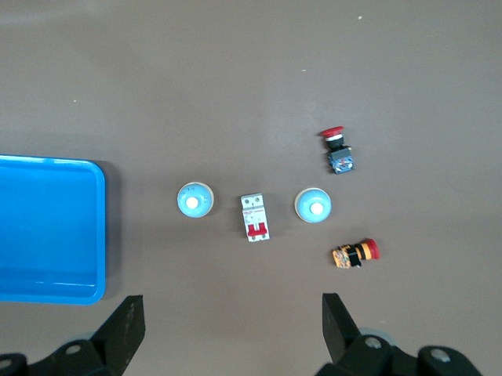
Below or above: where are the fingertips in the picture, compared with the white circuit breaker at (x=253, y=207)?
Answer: below
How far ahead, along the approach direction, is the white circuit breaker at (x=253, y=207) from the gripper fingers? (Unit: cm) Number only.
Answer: 33.7
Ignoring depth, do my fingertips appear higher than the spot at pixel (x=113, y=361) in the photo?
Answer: yes
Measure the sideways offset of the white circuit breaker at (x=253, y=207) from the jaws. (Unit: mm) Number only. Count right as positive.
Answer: +16
